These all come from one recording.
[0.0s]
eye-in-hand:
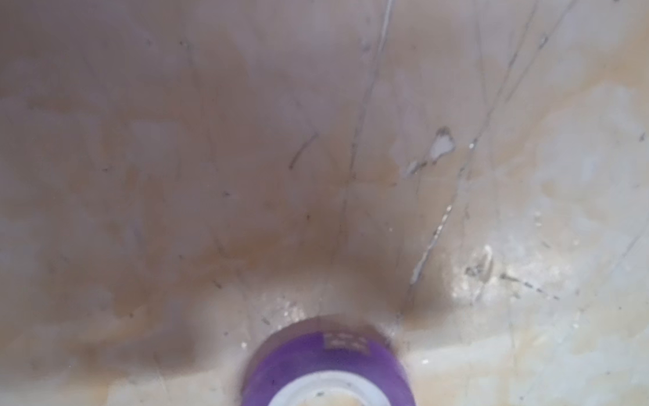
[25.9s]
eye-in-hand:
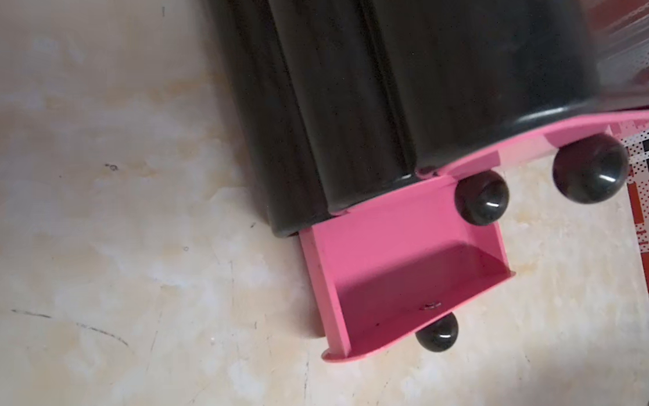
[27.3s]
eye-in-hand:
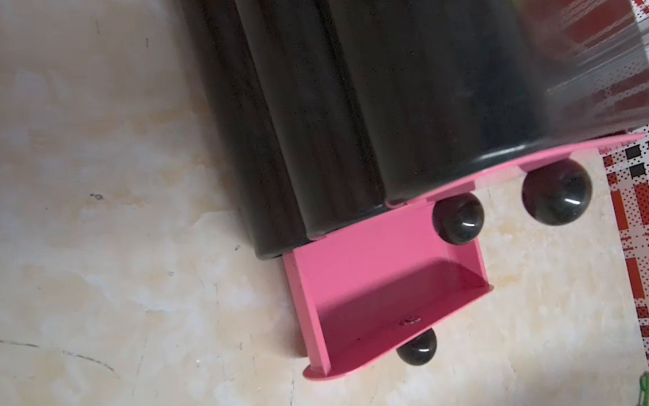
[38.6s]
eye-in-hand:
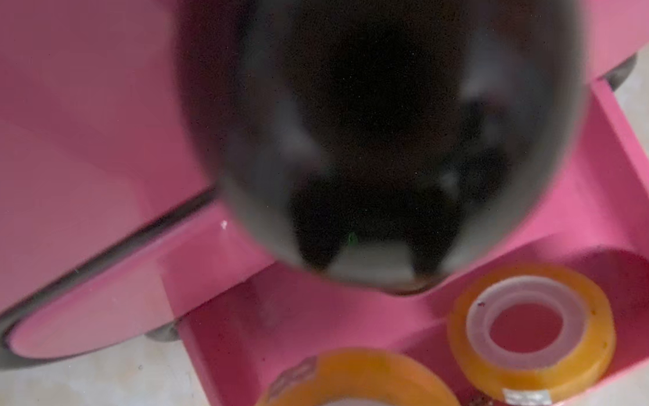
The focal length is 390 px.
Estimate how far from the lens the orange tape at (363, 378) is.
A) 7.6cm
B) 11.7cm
A
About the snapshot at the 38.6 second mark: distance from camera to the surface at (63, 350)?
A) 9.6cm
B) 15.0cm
A
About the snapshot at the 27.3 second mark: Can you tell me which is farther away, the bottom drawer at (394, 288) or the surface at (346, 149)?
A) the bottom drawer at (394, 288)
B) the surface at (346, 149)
A
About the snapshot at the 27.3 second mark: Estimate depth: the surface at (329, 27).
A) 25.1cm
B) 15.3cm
B
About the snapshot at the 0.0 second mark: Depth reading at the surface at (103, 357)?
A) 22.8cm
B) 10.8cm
B
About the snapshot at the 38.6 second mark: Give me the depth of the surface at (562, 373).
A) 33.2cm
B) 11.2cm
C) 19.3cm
B
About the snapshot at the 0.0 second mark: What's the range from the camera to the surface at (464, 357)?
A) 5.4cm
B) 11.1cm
B
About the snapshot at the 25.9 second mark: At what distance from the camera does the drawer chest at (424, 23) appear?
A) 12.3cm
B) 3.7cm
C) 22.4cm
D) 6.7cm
A
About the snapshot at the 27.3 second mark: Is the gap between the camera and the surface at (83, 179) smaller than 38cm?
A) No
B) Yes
B
